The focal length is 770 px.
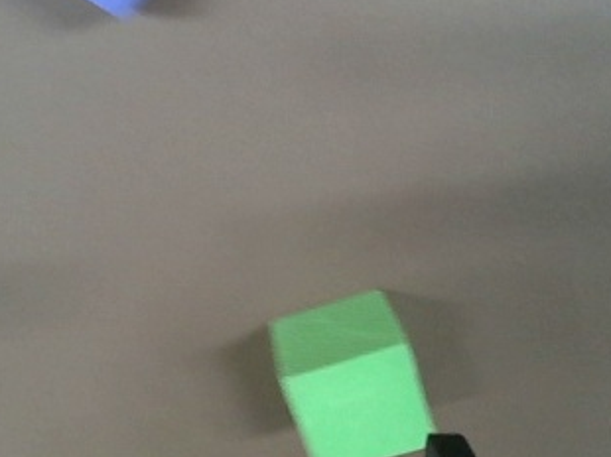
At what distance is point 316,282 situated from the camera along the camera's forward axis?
0.410m

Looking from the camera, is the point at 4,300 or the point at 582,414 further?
the point at 582,414

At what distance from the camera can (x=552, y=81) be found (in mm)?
389

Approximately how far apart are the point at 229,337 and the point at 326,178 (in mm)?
102

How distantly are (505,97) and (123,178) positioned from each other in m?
0.196

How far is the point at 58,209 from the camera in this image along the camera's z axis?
14.86 inches

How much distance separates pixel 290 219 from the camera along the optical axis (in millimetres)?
396

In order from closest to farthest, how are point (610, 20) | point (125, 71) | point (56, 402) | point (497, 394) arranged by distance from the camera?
point (125, 71) < point (610, 20) < point (56, 402) < point (497, 394)

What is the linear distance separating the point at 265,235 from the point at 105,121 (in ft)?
0.328

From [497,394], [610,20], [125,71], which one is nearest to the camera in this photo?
[125,71]

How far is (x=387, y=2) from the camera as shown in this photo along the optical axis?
364 millimetres

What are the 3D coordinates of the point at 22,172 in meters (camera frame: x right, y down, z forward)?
(-0.140, -0.028, 0.368)

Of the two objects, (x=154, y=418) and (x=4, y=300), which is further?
(x=154, y=418)

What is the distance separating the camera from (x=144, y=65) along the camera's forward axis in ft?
1.177

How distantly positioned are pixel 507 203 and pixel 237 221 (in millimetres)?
142

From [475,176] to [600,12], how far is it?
0.328 ft

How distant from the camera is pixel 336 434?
37.2 cm

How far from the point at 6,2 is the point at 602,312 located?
0.352 meters

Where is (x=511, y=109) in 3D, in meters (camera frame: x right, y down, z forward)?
(0.103, -0.061, 0.391)

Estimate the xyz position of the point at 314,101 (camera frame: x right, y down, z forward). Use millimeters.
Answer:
(4, -63, 376)

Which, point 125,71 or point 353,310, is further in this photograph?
point 353,310

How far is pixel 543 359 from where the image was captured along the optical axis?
445mm

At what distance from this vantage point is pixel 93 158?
0.371m
